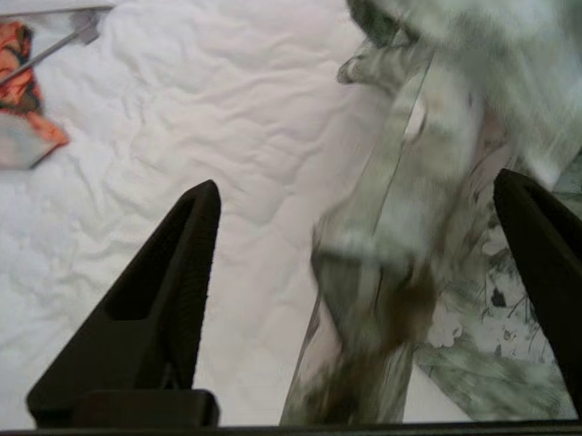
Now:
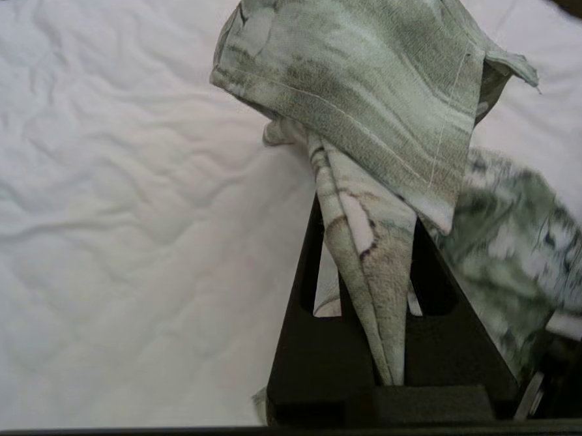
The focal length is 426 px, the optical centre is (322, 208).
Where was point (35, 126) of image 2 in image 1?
[137, 146]
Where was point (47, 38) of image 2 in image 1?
[127, 66]
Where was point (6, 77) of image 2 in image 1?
[106, 111]
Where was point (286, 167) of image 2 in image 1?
[358, 126]
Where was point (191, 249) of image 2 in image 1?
[288, 223]
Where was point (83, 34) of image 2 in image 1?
[153, 53]
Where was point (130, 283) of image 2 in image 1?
[243, 264]
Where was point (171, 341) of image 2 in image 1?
[289, 308]
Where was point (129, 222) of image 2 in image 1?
[230, 211]
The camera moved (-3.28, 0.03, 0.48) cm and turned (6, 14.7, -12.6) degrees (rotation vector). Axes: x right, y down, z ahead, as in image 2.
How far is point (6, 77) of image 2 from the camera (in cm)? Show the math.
In image 1: (106, 111)
Lens distortion: too large to triangulate
Depth ≈ 56.7 cm
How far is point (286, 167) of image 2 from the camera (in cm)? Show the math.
In image 1: (358, 126)
Lens distortion: small
Without the rotation = (358, 126) rotated by (-6, -14.7, 12.6) degrees = (261, 169)
Disparity in x = 261 − 286 = -25 px
Pixels from centre = 261 − 322 = -61 px
Depth = (focal length × move right − pixels from centre × move ahead) ÷ disparity = (426 × (-3.28) − (-61) × 0.48) ÷ (-25) = (-1397.28 − (-29.28)) ÷ (-25) = -1368 ÷ (-25) = 54.7 cm
